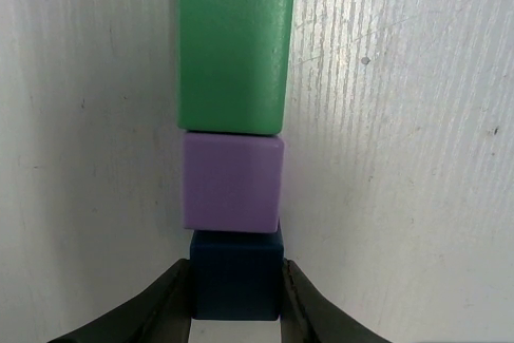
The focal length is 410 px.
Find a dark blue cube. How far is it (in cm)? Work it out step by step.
Location: (236, 267)
Opposite edges: (192, 273), (281, 273)
Apparent size = 281 - 192 = 89 px
Physical size ~ 2.9 cm
Distance from the camera = focal length * physical size / apparent size = 410 * 2.9 / 89 = 13.4 cm
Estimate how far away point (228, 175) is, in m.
0.120
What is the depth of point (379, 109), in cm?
14.3
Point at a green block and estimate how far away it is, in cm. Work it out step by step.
Location: (234, 5)
Opposite edges: (178, 49), (288, 49)
Apparent size = 288 - 178 = 110 px
Physical size ~ 2.9 cm
Distance from the camera = focal length * physical size / apparent size = 410 * 2.9 / 110 = 10.8 cm
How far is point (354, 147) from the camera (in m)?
0.148
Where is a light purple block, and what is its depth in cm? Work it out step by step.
Location: (231, 170)
Opposite edges: (184, 180), (279, 185)
Apparent size = sqrt((279 - 184)**2 + (185 - 180)**2) = 95 px
Physical size ~ 2.8 cm
Distance from the camera = focal length * physical size / apparent size = 410 * 2.8 / 95 = 12.1 cm
